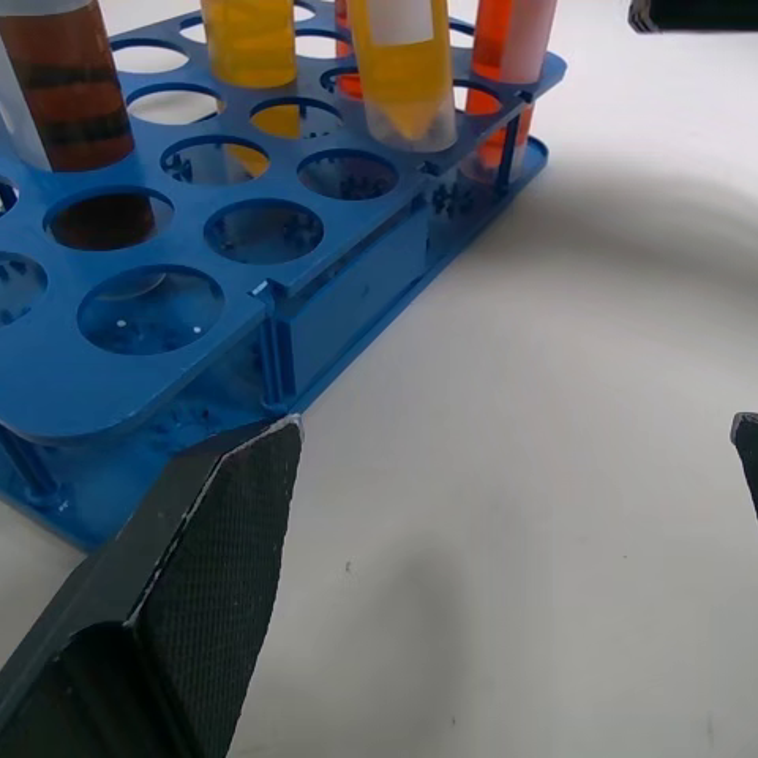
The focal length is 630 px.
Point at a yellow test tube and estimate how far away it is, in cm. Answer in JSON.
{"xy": [400, 35], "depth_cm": 16.6}
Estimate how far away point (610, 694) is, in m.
0.129
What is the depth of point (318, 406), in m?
0.174
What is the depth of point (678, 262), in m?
0.243
